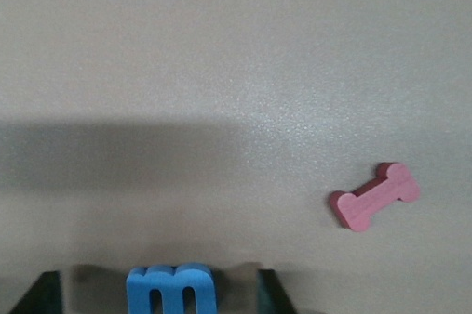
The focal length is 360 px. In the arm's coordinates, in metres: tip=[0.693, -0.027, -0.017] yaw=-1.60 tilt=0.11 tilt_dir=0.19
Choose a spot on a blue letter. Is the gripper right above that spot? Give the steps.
Blue letter: at (172, 294)
Going straight down, the gripper lands at: (159, 278)
Gap right in the picture ≈ 0.006 m
Gap up in the picture ≈ 0.000 m
Picture right, in the arm's axes = (cos(yaw), sin(yaw)) = (cos(-1.60), sin(-1.60)) = (-0.029, -1.000)
Picture up, in the arm's axes = (-sin(yaw), cos(yaw)) = (1.000, -0.029)
Move = gap right × picture right + gap up × picture up = 0.006 × (-0.029, -1.000) + 0.000 × (1.000, -0.029) = (0.000, -0.006) m
Target = tip + move = (0.693, -0.027) + (0.000, -0.006) = (0.693, -0.033) m
Distance to move = √(0.000² + (-0.006)²) = 0.006 m
Lined up (within 0.02 m)? 0.006 < 0.02, so yes
